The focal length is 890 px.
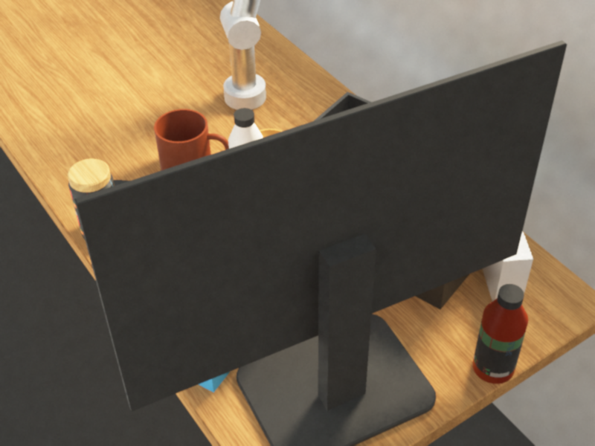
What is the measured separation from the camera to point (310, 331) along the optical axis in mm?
1032

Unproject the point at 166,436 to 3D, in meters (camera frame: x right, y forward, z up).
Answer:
(-0.284, 1.933, -0.463)

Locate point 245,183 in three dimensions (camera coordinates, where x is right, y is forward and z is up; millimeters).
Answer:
(-48, 826, 37)

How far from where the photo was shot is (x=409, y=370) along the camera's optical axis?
115.6 centimetres

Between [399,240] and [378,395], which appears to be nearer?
[399,240]

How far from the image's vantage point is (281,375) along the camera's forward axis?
1153 mm

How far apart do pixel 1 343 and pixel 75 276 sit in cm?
25.1

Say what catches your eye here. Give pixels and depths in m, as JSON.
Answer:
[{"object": "mug", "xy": [183, 131], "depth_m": 1.451}, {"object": "bottle", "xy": [500, 336], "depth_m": 1.083}]

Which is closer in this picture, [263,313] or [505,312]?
[263,313]

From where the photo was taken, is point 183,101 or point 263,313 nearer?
point 263,313

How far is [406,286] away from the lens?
3.488 ft

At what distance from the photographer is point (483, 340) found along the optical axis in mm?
1110

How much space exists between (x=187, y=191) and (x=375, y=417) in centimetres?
45.4

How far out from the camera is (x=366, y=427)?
3.604 feet

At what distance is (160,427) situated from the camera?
1.949 m

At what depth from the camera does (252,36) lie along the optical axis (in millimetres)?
1456

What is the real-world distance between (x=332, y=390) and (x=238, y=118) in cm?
42.7

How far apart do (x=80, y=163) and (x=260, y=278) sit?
0.466 metres
